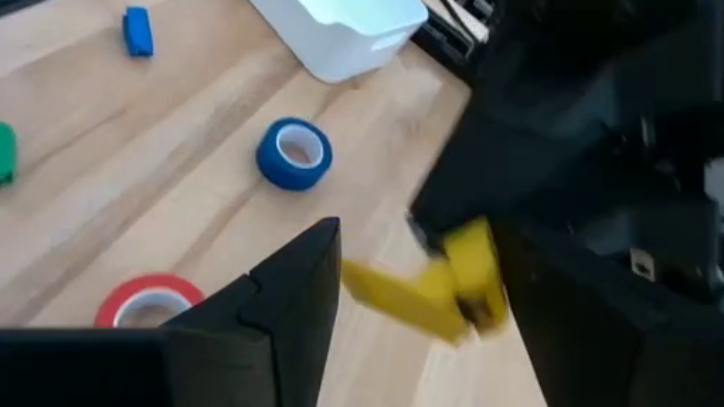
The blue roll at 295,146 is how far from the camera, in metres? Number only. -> 0.396
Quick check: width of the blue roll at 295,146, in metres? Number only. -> 0.058
